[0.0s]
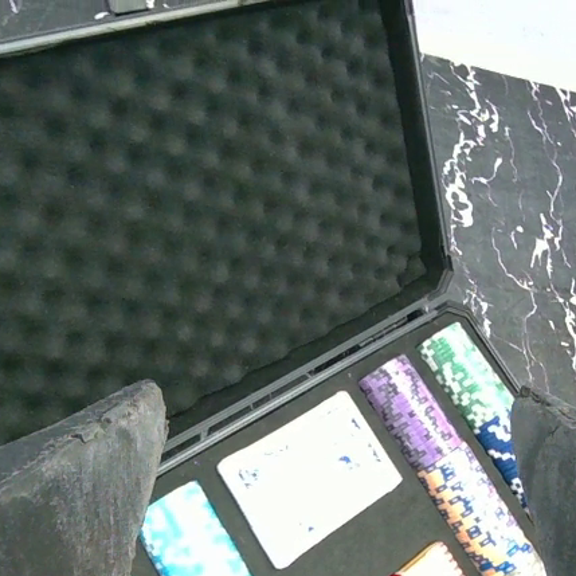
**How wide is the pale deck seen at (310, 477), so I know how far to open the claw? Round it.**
9 cm

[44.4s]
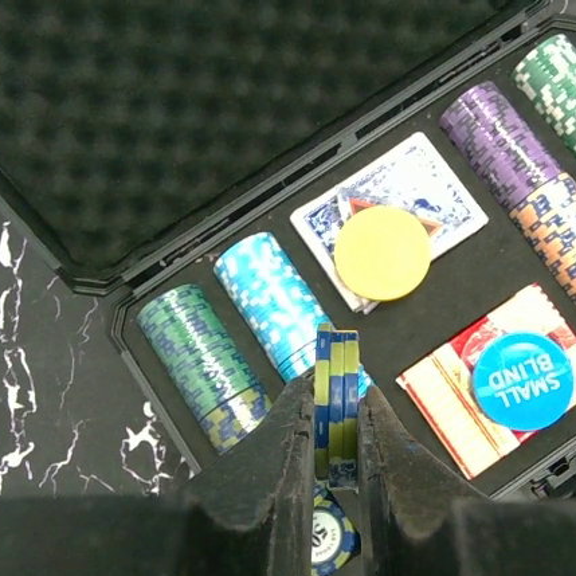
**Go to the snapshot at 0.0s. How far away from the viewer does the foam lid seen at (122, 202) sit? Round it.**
30 cm

